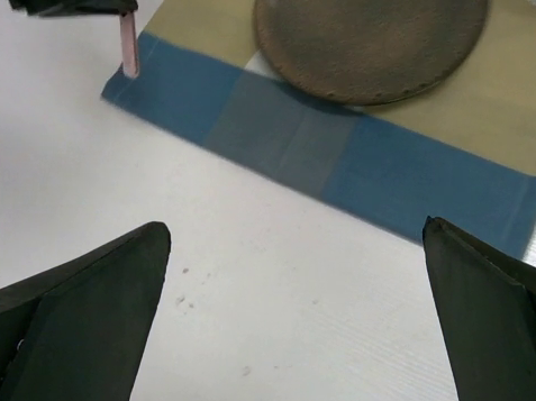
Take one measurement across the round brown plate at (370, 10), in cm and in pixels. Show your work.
Physical span ≈ 23.9 cm
Edges: (254, 9), (487, 9)
Span in the image = 487 - 254 = 233 px
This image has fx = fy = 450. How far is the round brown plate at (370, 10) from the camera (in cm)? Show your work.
Distance from the camera = focal length × physical span / span in the image = 450 × 23.9 / 233 = 46.2 cm
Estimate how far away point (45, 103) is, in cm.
52.4
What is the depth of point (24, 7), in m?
0.309
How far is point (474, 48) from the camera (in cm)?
43.6
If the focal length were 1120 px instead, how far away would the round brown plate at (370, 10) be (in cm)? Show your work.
Distance from the camera = focal length × physical span / span in the image = 1120 × 23.9 / 233 = 114.9 cm
